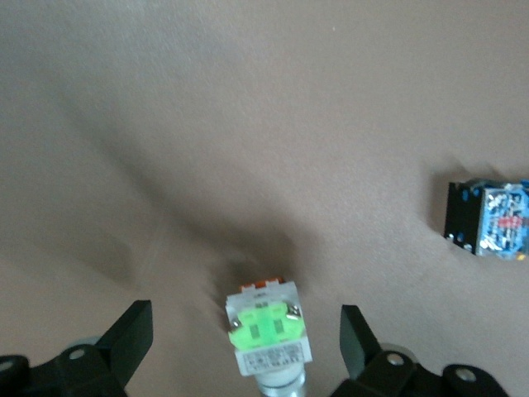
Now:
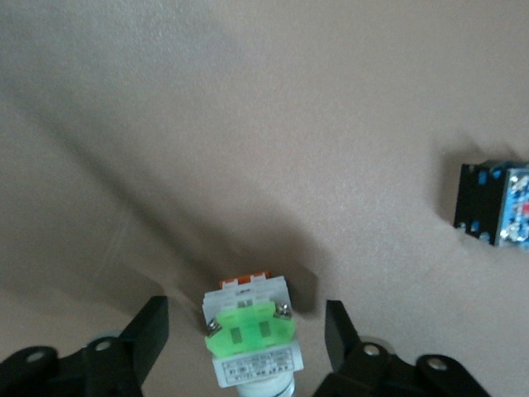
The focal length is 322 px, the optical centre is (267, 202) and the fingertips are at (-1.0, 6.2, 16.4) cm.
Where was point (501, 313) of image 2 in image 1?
[491, 314]
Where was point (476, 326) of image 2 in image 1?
[469, 325]
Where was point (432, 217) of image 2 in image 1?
[424, 229]
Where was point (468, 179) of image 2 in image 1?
[454, 195]
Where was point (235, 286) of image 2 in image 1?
[253, 290]
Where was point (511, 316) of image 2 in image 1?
[500, 316]
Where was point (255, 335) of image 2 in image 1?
[270, 332]
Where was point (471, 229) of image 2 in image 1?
[457, 239]
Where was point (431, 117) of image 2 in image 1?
[420, 142]
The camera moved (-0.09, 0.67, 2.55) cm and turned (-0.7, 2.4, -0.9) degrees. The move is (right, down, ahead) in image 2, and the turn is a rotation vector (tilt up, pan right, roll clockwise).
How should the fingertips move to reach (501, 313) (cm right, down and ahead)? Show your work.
In image 1: (491, 314)
Lens distortion: small
With the camera's turn undone = (491, 314) rotated by (0.7, -2.4, 0.9) degrees = (469, 310)
Disparity in x = 469 - 501 = -32 px
Pixels from centre = 469 - 267 = 202 px
Depth = (focal length × move right - pixels from centre × move ahead) / disparity = (322 × (-0.09) - 202 × 2.55) / (-32) = (-28.98 - 515.1) / (-32) = -544.08 / (-32) = 17.0 cm
Right of the camera ≈ 12.5 cm
Down from the camera ≈ 6.0 cm
Offset = (right, down, depth) - fingertips = (12.5, 6.0, 17.0) - (-1.0, 6.2, 16.4) = (13.5, -0.2, 0.6) cm
Is that point where the fingertips would close? no
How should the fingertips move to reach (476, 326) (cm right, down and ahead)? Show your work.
In image 1: (469, 325)
Lens distortion: small
With the camera's turn undone = (469, 325) rotated by (0.7, -2.4, 0.9) degrees = (448, 321)
Disparity in x = 448 - 476 = -28 px
Pixels from centre = 448 - 267 = 181 px
Depth = (focal length × move right - pixels from centre × move ahead) / disparity = (322 × (-0.09) - 181 × 2.55) / (-28) = (-28.98 - 461.55) / (-28) = -490.53 / (-28) = 17.5 cm
Right of the camera ≈ 11.5 cm
Down from the camera ≈ 6.8 cm
Offset = (right, down, depth) - fingertips = (11.5, 6.8, 17.5) - (-1.0, 6.2, 16.4) = (12.5, 0.6, 1.1) cm
Is that point where the fingertips would close? no
